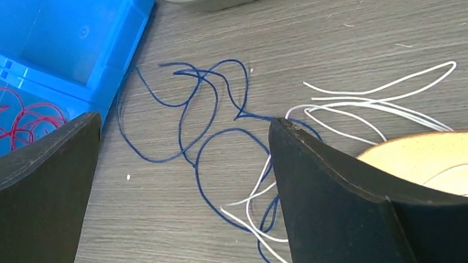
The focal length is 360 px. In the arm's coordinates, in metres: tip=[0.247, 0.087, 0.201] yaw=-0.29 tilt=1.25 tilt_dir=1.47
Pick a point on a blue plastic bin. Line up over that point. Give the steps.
Blue plastic bin: pixel (53, 9)
Where the gripper would land: (294, 168)
Gap right in the image ≈ -0.322 m
Gap up in the image ≈ 0.235 m
Image right, in the arm's axes = (cos(yaw), sin(yaw)) = (cos(-0.29), sin(-0.29)) = (0.958, -0.286)
Image up, in the arm's axes = (-sin(yaw), cos(yaw)) = (0.286, 0.958)
Move = gap right × image right + gap up × image up = -0.322 × (0.958, -0.286) + 0.235 × (0.286, 0.958) = (-0.241, 0.317) m
New position = tip + move = (0.247, 0.087) + (-0.241, 0.317) = (0.006, 0.404) m
Distance to move = √((-0.241)² + 0.317²) = 0.398 m
Lined up before moving (within 0.02 m)? 0.398 ≥ 0.02, so no
